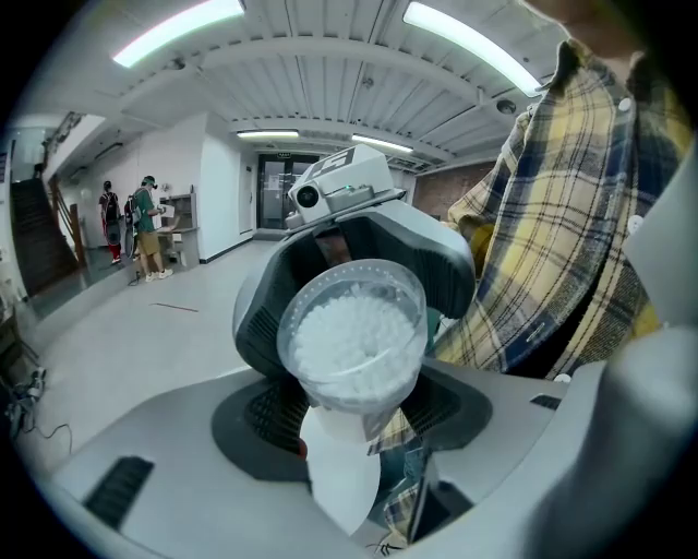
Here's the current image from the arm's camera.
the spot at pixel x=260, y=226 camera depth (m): 4.7
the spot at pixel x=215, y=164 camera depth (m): 2.2
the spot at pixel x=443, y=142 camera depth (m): 2.6
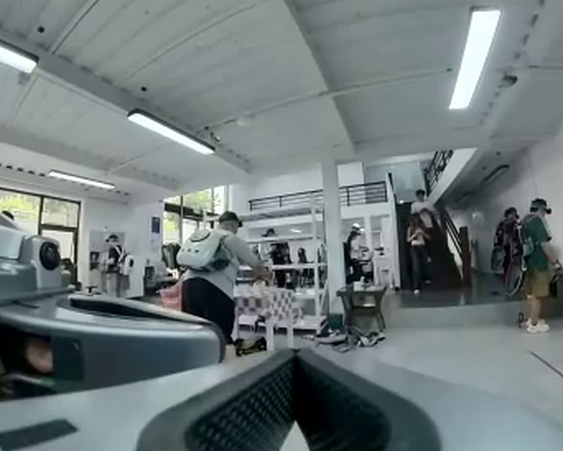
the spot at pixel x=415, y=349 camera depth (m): 2.4
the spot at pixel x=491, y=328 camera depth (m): 2.5
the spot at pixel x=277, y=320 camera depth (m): 2.3
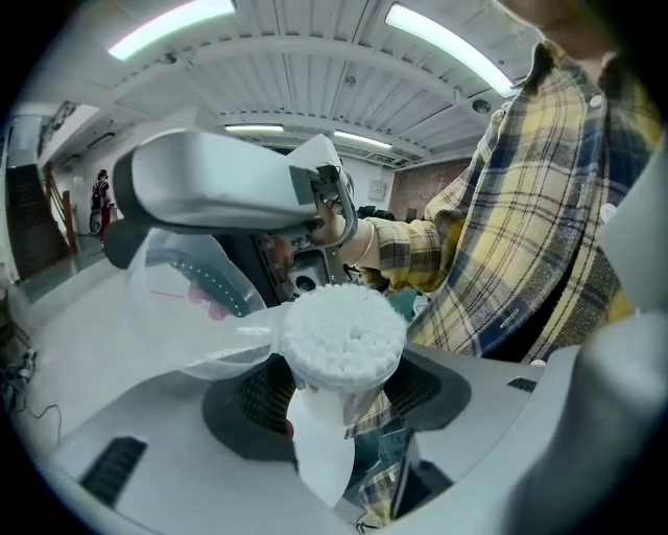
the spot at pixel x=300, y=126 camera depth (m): 2.9
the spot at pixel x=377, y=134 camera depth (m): 2.8
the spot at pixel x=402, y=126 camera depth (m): 2.3
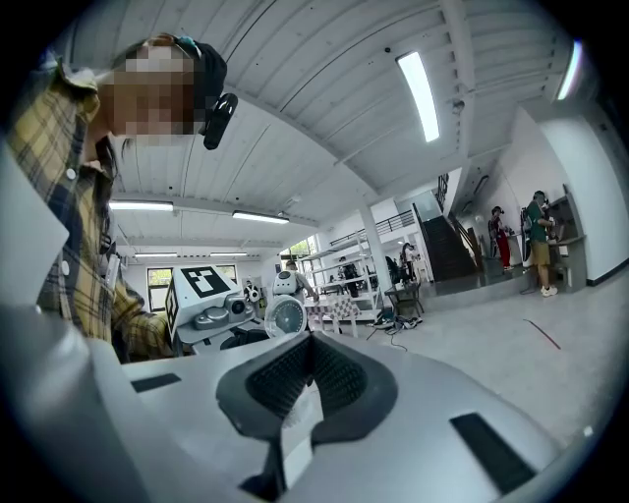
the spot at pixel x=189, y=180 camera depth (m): 1.7
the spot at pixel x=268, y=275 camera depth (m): 5.5
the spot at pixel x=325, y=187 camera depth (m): 2.8
